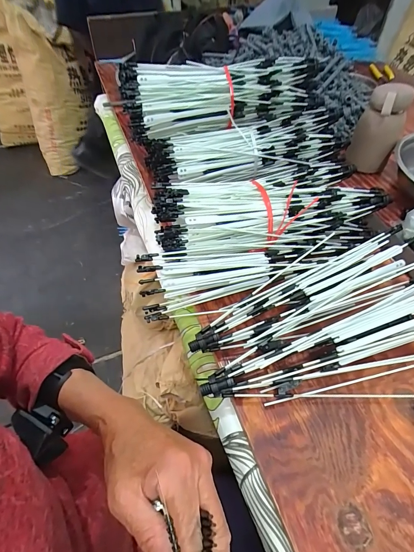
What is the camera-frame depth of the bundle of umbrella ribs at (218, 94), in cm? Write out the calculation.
Edges: (120, 96), (314, 89)
Real span across the line of sight: about 31.3 cm
Span in the image = sqrt((314 - 120)^2 + (96 - 89)^2) = 194 px
Focal length: about 300 px
Depth = focal length * real span / span in the image = 300 * 31.3 / 194 = 48.4 cm
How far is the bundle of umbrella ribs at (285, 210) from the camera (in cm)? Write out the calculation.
Edges: (159, 221), (388, 195)
Real span across the line of sight: about 33.7 cm
Span in the image = sqrt((388 - 159)^2 + (221 - 195)^2) = 230 px
Depth = focal length * real span / span in the image = 300 * 33.7 / 230 = 44.0 cm
